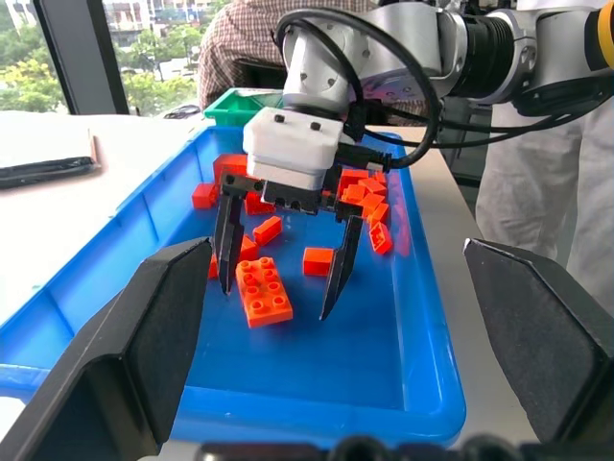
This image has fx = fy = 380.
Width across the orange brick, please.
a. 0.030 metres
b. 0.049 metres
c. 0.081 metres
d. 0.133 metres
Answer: a. 0.030 metres
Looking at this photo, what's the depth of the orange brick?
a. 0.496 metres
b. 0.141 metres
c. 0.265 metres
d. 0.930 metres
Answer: c. 0.265 metres
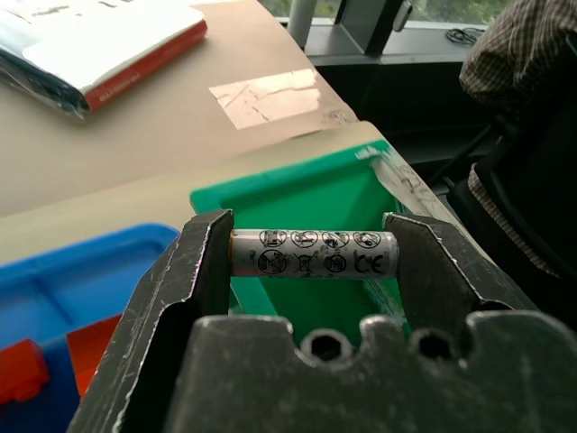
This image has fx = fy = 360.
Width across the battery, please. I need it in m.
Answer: 0.013 metres
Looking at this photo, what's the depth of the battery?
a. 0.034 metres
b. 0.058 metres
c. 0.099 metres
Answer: c. 0.099 metres
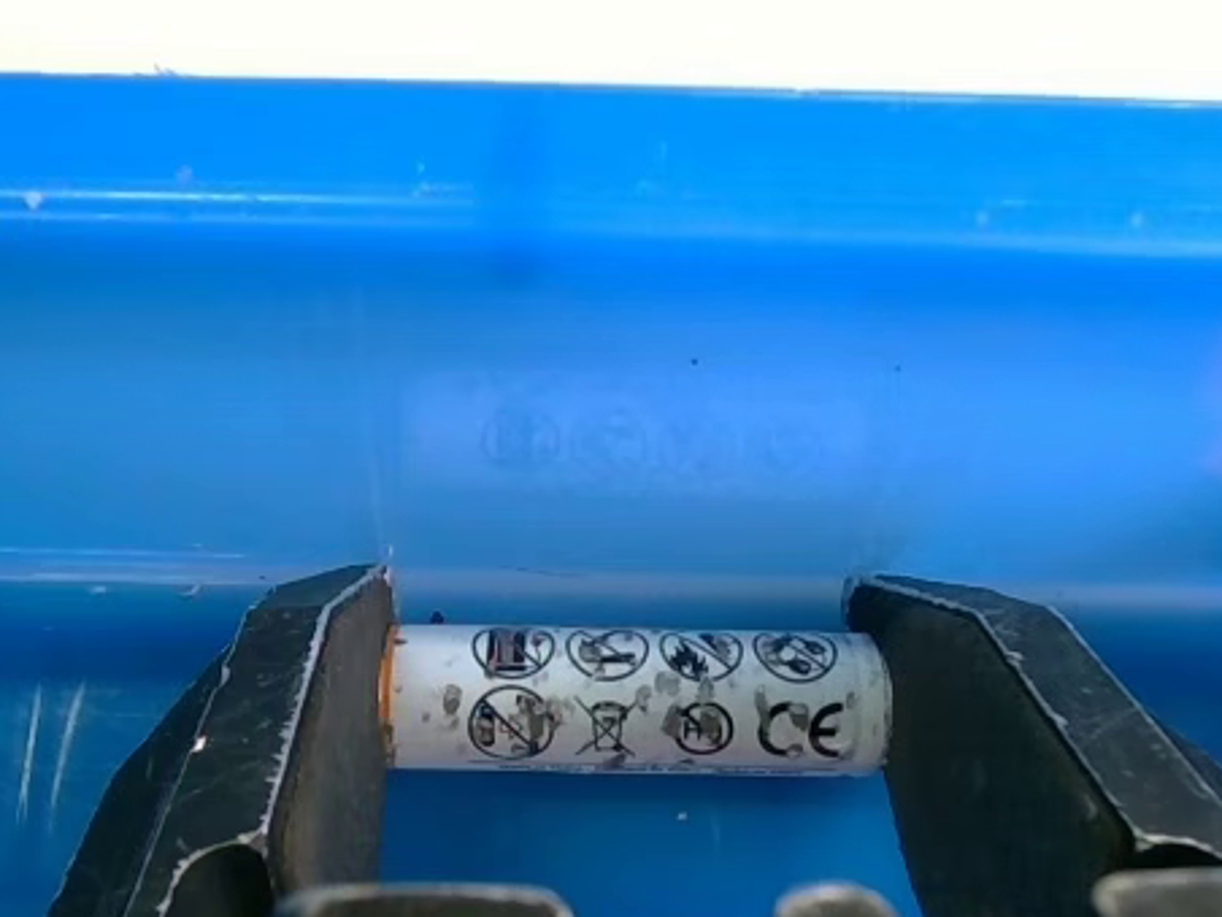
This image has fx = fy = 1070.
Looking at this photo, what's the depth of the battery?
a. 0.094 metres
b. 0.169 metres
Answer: a. 0.094 metres
